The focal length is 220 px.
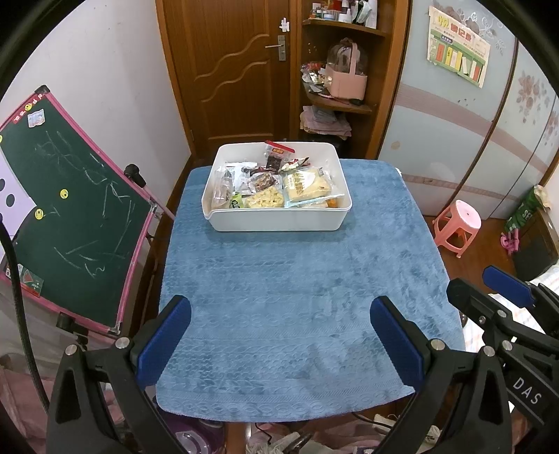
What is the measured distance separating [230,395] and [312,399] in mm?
145

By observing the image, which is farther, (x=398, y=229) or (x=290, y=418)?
(x=398, y=229)

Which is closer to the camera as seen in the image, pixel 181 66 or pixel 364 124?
pixel 364 124

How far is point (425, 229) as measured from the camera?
1.577 ft

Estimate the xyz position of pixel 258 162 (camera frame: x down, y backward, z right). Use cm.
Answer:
(-21.6, -59.5, -5.5)

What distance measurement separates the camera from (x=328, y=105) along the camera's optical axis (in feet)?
2.763

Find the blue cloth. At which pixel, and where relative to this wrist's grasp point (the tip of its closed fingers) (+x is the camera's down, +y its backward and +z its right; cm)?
[300,286], offset (6.4, -28.5, 4.6)

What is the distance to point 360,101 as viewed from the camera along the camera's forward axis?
855mm

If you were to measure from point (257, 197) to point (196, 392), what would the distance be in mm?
444

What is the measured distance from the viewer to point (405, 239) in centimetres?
46.8

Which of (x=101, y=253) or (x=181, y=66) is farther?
(x=181, y=66)

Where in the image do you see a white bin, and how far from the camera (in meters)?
(280, 221), 0.452 meters

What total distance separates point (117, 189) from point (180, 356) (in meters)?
0.580

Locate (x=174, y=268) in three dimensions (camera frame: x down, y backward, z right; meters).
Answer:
(0.072, -0.440, -0.232)

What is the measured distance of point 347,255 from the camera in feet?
1.480

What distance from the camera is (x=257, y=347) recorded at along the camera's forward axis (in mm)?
351

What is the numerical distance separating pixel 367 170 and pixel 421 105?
0.571 meters

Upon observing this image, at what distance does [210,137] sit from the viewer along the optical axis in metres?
1.587

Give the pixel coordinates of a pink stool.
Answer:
[458,224]

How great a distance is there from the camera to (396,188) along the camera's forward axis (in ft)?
1.853
